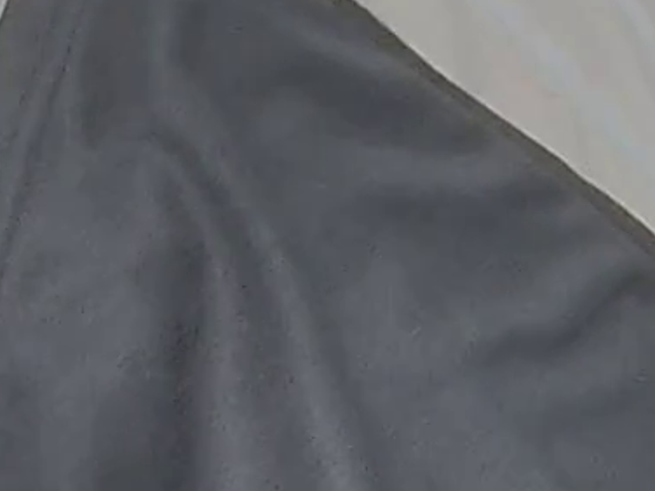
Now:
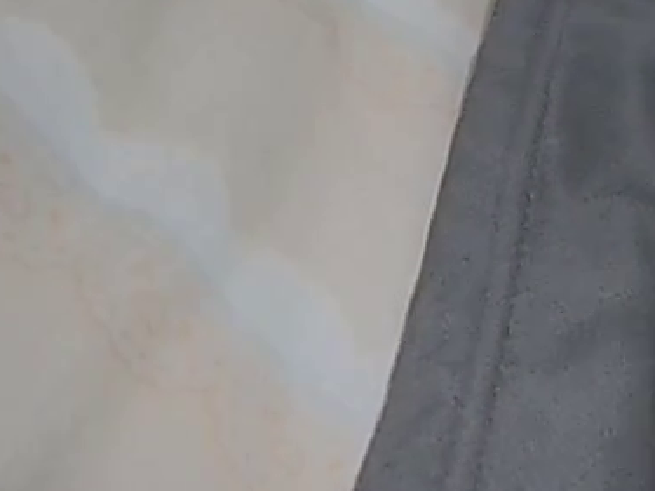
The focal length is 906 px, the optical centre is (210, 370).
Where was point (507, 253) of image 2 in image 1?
[11, 210]
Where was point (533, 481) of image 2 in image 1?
[19, 449]
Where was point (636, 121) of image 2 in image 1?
[176, 59]
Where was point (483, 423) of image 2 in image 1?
out of view
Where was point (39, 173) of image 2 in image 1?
out of view
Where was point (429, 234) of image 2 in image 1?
out of view
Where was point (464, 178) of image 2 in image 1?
out of view
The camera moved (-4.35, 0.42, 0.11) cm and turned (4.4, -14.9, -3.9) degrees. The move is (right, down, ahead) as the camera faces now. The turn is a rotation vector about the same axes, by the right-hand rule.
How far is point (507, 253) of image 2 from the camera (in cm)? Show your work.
Same point in image 1: (11, 210)
Lens distortion: too large to triangulate
Estimated depth ~ 15.1 cm
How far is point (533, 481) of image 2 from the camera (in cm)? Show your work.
Same point in image 1: (19, 449)
Lens distortion: too large to triangulate
Estimated depth ~ 13.2 cm
